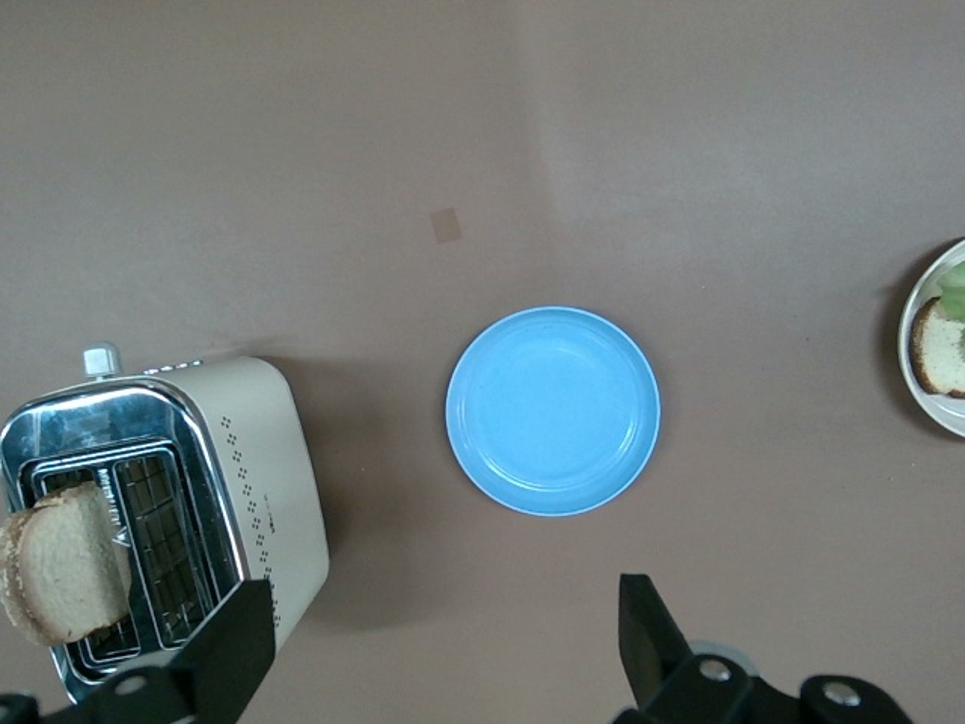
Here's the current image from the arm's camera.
Which way across the photo must the blue plate located at (552, 411) be dragged so that it reaches the toaster? Answer right or left.
Left
With the gripper fingers opening to 50 centimetres, is the blue plate located at (552, 411) narrow enough to fit between them?
Yep
